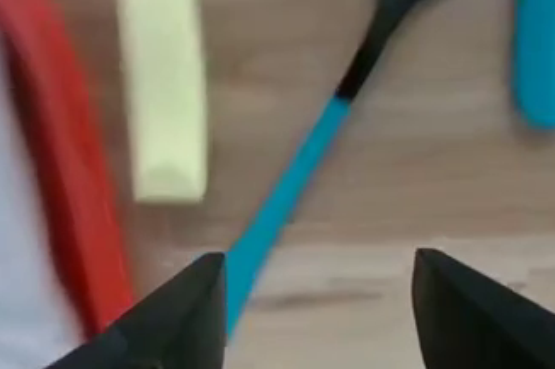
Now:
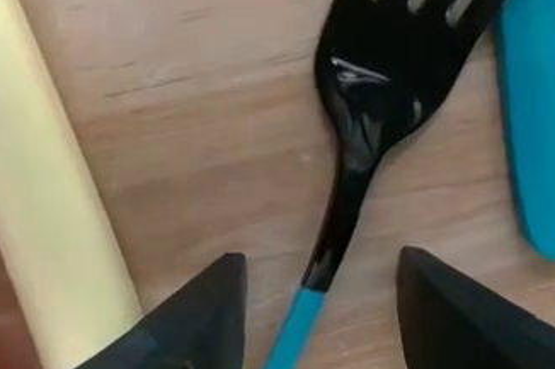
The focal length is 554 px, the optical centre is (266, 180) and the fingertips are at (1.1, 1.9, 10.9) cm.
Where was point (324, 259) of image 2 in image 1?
[346, 89]
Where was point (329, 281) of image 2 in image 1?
[348, 105]
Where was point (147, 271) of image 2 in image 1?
[217, 73]
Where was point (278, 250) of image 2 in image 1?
[315, 71]
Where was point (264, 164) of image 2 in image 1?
out of view
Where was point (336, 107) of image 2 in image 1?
out of view
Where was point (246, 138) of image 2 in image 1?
out of view
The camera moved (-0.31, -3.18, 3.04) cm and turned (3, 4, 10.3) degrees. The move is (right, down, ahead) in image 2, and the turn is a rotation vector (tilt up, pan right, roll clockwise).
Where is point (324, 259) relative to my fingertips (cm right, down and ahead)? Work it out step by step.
Match in image 1: (346, 89)
Lens distortion: small
Corrected for the turn = (346, 89) rotated by (-3, -4, -10.3) degrees = (292, 110)
Shift in y = 110 - 259 = -149 px
Pixels from centre = 110 - 180 = -70 px
Depth = (focal length * move down - pixels from centre * move ahead) / shift = (554 * (-3.18) - (-70) * 3.04) / (-149) = (-1761.72 - (-212.8)) / (-149) = -1548.92 / (-149) = 10.4 cm
Right of the camera = (x - centre x) * depth / focal length = (324 - 266) * 10.4 / 554 = 1.1 cm
Down from the camera = (y - centre y) * depth / focal length = (259 - 180) * 10.4 / 554 = 1.5 cm
From the fingertips = (right, down, depth) - fingertips = (1.1, 1.5, 10.4) - (1.1, 1.9, 10.9) = (0.0, -0.4, -0.5) cm
Between the fingers? yes
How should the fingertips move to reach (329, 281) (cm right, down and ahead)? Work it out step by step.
Match in image 1: (348, 105)
Lens distortion: small
Corrected for the turn = (348, 105) rotated by (-3, -4, -10.3) degrees = (297, 125)
Shift in y = 125 - 281 = -156 px
Pixels from centre = 125 - 180 = -55 px
Depth = (focal length * move down - pixels from centre * move ahead) / shift = (554 * (-3.18) - (-55) * 3.04) / (-156) = (-1761.72 - (-167.2)) / (-156) = -1594.52 / (-156) = 10.2 cm
Right of the camera = (x - centre x) * depth / focal length = (329 - 266) * 10.2 / 554 = 1.2 cm
Down from the camera = (y - centre y) * depth / focal length = (281 - 180) * 10.2 / 554 = 1.9 cm
From the fingertips = (right, down, depth) - fingertips = (1.2, 1.9, 10.2) - (1.1, 1.9, 10.9) = (0.1, 0.0, -0.7) cm
Between the fingers? yes
